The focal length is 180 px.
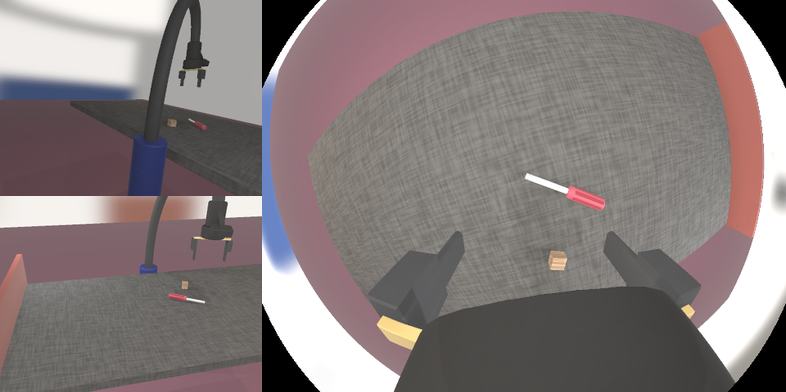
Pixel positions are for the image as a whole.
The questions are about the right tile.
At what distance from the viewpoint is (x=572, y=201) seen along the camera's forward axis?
0.285 metres

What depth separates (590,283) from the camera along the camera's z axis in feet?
1.082

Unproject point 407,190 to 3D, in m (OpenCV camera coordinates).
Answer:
(-0.211, -0.010, 0.270)

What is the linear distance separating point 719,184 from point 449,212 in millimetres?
716

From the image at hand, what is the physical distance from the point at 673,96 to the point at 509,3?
1.134 metres

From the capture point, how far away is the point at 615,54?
0.222m

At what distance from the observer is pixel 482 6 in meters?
0.615

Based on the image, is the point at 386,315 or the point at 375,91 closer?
the point at 386,315

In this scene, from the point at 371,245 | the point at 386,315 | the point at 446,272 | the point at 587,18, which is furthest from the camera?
the point at 371,245

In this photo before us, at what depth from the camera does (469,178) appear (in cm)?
27.0

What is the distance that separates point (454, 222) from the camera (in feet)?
0.941

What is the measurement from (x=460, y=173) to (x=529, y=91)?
6.71 inches

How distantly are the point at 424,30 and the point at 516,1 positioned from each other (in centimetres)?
60.8

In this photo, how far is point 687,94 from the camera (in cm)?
23.5

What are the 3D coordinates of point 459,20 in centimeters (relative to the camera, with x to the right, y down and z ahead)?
(-39.3, -107.3, 63.8)

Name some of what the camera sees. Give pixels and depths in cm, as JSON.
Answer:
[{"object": "screwdriver", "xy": [572, 193], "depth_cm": 25.9}, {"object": "block", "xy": [557, 261], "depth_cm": 28.2}]

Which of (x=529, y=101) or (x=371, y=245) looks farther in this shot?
(x=371, y=245)

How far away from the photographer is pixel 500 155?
0.864 ft
